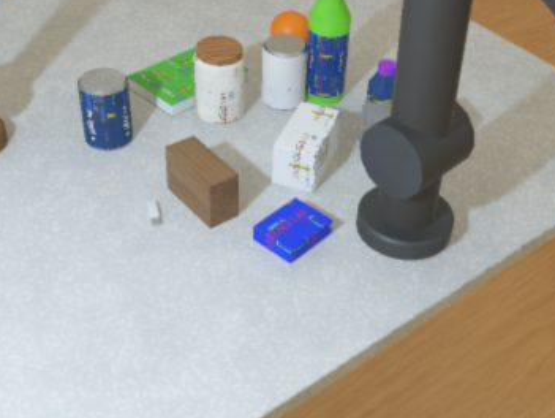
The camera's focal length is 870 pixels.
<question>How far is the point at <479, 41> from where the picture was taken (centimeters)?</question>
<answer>169 cm.</answer>
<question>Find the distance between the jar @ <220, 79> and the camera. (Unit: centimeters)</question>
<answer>138 cm.</answer>
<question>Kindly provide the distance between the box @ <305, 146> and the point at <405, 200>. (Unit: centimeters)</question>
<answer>19 cm.</answer>
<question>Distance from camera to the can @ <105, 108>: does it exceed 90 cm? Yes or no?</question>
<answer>Yes.</answer>
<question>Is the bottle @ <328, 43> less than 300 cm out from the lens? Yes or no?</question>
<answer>Yes.</answer>
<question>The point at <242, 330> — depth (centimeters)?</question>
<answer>110 cm.</answer>
